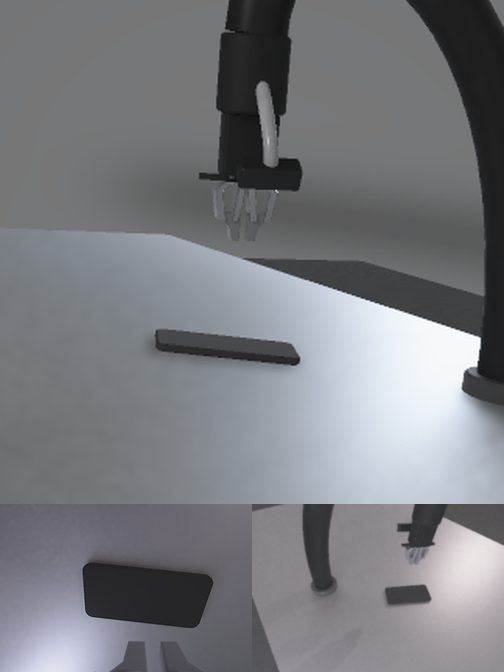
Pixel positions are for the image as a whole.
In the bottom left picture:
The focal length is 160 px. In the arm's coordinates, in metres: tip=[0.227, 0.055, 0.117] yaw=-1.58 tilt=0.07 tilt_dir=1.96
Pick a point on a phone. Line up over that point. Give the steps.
Phone: pixel (145, 594)
Going straight down, the gripper lands at: (148, 579)
Gap right in the picture ≈ -0.003 m
Gap up in the picture ≈ -0.019 m
Picture right, in the arm's axes = (cos(yaw), sin(yaw)) = (cos(-1.58), sin(-1.58)) = (-0.009, -1.000)
Picture up, in the arm's axes = (-sin(yaw), cos(yaw)) = (1.000, -0.009)
Move = gap right × picture right + gap up × picture up = -0.003 × (-0.009, -1.000) + (-0.019) × (1.000, -0.009) = (-0.019, 0.003) m
New position = tip + move = (0.227, 0.055) + (-0.019, 0.003) = (0.208, 0.058) m
Distance to move = √((-0.019)² + 0.003²) = 0.019 m
Lined up before moving (within 0.02 m)? 0.019 < 0.02, so yes
